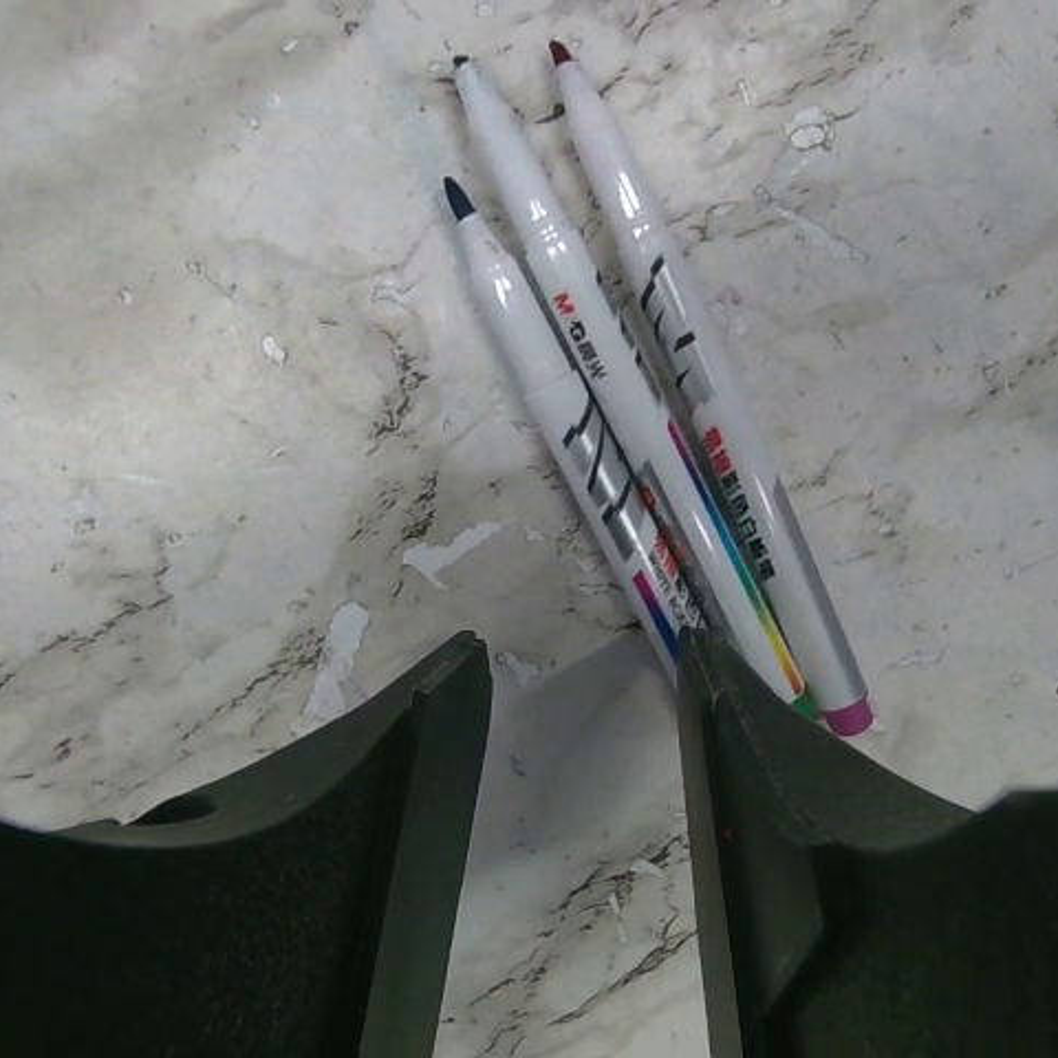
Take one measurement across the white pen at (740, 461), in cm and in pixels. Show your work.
Real size ≈ 13.2 cm
Edges: (561, 46), (857, 732)
Apparent size = √((857 − 561)² + (732 − 46)²) = 747 px
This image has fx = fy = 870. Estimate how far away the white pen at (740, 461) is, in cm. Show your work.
Distance = focal length × real size / apparent size = 870 × 13.2 / 747 = 15.4 cm
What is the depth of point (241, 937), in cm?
5.4
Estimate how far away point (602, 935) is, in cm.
17.6
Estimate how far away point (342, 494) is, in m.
0.149
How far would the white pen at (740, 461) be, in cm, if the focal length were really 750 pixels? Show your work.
Distance = focal length × real size / apparent size = 750 × 13.2 / 747 = 13.3 cm
